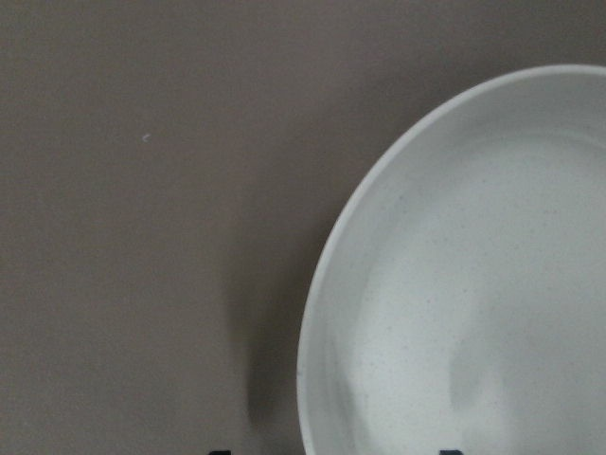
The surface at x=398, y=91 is 0 millimeters above the work surface.
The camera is 161 millimeters above the work surface.
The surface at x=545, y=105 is 19 millimeters above the work surface.
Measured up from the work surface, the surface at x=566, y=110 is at 18 millimeters.
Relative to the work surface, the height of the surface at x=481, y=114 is 18 millimeters.
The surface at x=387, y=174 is 19 millimeters above the work surface.
